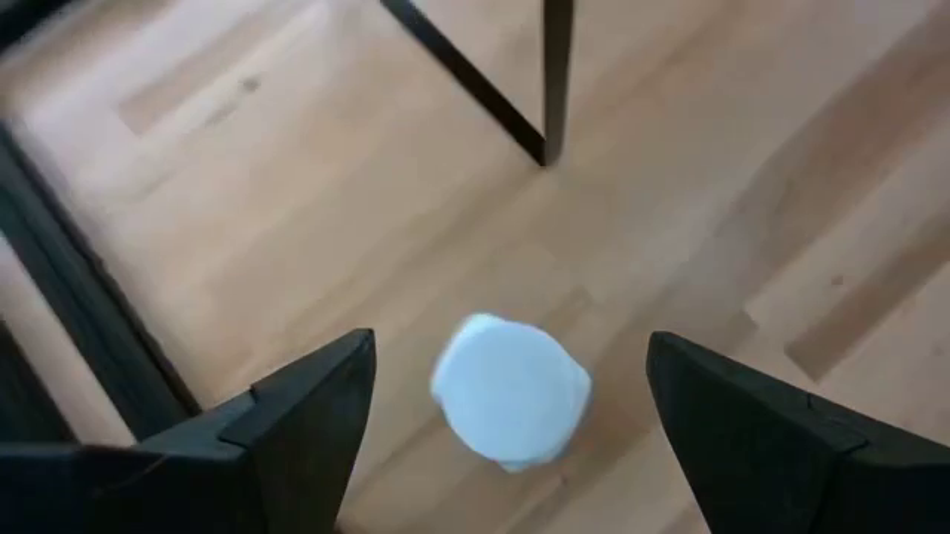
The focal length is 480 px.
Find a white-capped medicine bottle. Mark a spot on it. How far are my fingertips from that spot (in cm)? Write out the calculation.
Where the fingertips would meet: at (522, 355), depth ≈ 11.0 cm
White-capped medicine bottle: at (509, 389), depth ≈ 15.2 cm
Forward = object depth − fingertip depth = 15.2 − 11.0 = 4.2 cm
Right of the fingertips ≈ 0.0 cm
Down from the fingertips ≈ 1.8 cm
Total distance = √(forward² + right² + down²) = √(4.2² + 0.0² + 1.8²) = 4.6 cm
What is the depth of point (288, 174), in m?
0.252
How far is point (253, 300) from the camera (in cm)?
24.1
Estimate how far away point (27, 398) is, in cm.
23.0
